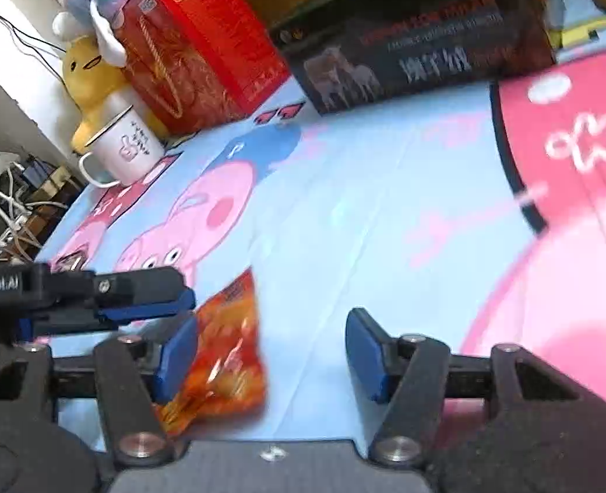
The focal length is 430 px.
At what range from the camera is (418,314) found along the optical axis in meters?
0.158

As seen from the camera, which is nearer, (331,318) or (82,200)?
(331,318)

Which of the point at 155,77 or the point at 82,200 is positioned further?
the point at 82,200

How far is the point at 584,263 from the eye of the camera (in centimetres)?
12.5

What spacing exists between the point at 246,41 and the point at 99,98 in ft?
0.844

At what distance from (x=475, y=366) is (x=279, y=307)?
126mm

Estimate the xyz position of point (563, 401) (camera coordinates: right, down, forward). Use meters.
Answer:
(0.050, 0.030, 0.069)

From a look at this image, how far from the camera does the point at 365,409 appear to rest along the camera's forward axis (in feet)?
0.467

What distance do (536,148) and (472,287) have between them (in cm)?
7.8

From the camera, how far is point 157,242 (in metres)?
0.358

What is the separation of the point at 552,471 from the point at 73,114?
0.975 meters

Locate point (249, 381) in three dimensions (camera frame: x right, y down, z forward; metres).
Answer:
(-0.022, 0.057, 0.176)

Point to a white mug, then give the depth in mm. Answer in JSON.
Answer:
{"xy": [123, 146], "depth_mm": 532}

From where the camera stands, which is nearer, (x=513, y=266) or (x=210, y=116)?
(x=513, y=266)

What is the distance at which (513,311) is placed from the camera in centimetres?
13.3

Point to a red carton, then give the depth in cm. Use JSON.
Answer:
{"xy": [199, 41], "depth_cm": 42.3}

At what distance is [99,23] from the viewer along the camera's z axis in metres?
0.422

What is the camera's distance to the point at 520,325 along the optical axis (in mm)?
128

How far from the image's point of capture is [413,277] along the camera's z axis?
17.1 centimetres
